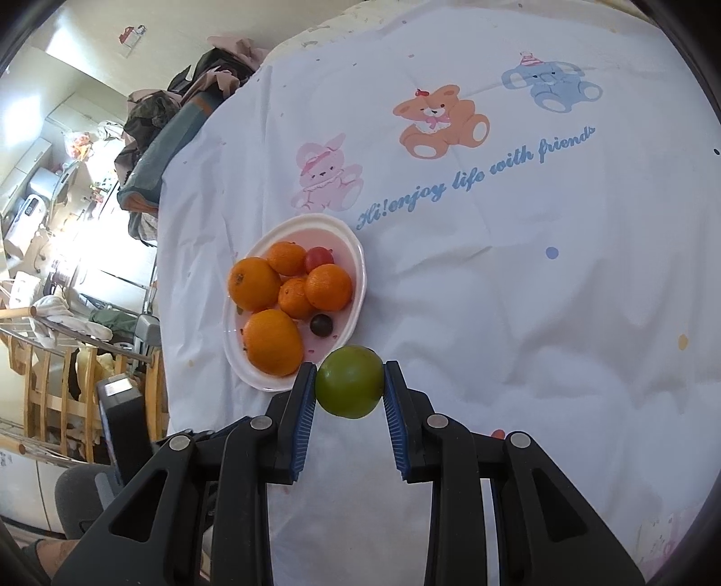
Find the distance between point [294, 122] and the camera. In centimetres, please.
Maybe 41.9 centimetres.
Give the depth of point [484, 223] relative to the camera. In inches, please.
The depth is 8.0 inches.
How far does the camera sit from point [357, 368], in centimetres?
Close to 11.0 centimetres.
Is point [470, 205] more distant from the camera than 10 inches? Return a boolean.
False
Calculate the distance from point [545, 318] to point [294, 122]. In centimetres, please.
Straight line: 48.2 centimetres.
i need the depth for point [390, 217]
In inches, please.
Looks like 10.2 inches.
